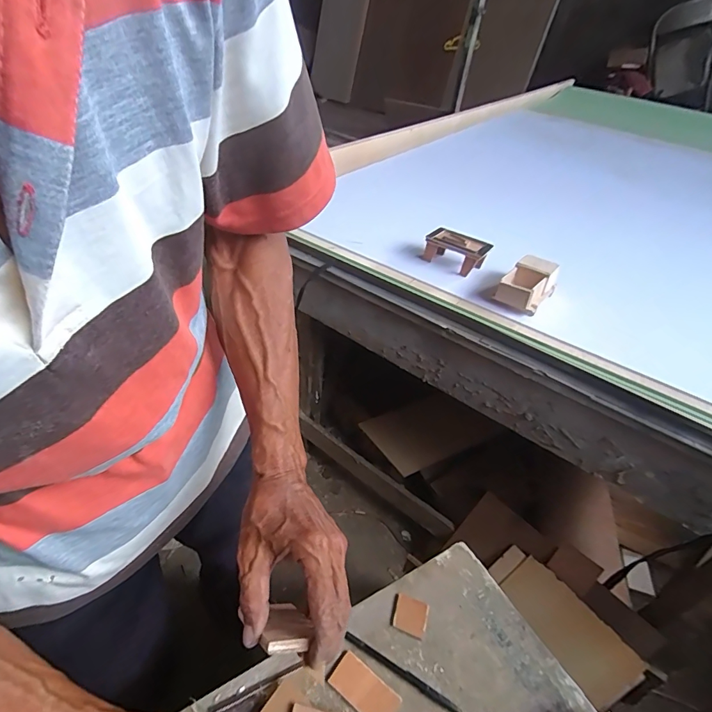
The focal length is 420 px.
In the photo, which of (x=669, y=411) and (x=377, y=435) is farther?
(x=377, y=435)

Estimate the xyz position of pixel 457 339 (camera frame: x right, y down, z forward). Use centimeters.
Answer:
(17.4, -2.7, 75.3)

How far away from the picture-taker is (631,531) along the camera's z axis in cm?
128.2

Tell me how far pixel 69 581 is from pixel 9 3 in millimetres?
395

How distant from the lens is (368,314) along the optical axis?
2.861 ft

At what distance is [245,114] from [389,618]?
0.533 m

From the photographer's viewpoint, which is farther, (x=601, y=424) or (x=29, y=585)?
(x=601, y=424)

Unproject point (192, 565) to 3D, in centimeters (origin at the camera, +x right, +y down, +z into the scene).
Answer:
(-41.1, 52.8, 101.8)

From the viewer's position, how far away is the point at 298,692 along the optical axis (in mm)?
424

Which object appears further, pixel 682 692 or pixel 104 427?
pixel 682 692

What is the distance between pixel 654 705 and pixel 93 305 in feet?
4.632

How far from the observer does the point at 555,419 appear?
72.4cm

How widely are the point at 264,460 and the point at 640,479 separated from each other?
624 mm

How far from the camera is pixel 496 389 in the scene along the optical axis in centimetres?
76.7

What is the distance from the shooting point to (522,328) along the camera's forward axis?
708 millimetres

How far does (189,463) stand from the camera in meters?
0.380

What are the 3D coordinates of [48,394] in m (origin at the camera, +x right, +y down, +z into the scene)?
(-0.145, 0.018, 0.190)

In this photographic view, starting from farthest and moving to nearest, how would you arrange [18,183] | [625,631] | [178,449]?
[625,631], [178,449], [18,183]

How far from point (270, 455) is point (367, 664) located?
298mm

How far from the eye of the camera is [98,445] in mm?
237

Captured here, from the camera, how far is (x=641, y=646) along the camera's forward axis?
801 mm

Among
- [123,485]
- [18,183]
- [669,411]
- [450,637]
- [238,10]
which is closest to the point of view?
[18,183]

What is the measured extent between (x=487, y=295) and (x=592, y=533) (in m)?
0.830
